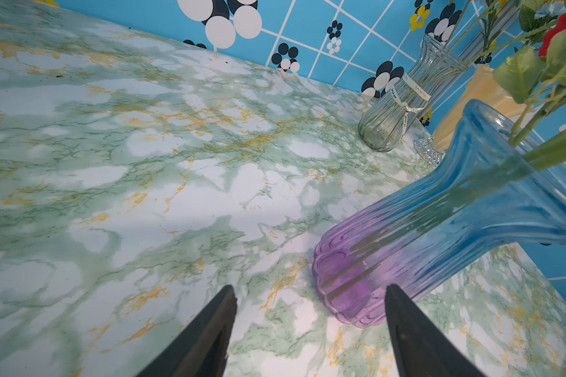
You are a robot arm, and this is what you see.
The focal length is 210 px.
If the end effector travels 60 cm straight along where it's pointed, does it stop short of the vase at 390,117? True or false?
false
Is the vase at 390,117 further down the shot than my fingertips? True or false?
False.
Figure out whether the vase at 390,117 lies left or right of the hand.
To line up with the vase at 390,117, the gripper must shift right.
